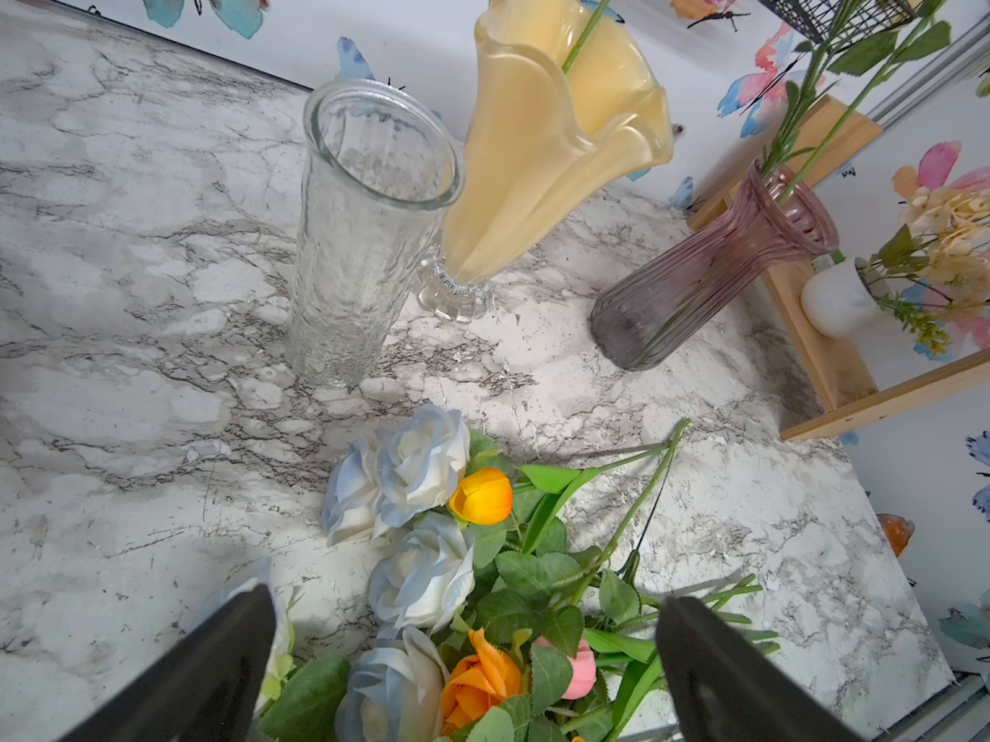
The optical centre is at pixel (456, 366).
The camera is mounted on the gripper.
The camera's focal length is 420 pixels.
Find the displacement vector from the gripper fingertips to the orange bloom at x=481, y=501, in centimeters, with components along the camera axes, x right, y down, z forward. (1.0, 1.8, 15.2)
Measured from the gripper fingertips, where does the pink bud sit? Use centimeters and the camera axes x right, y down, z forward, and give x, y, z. (7.1, 10.6, 15.0)
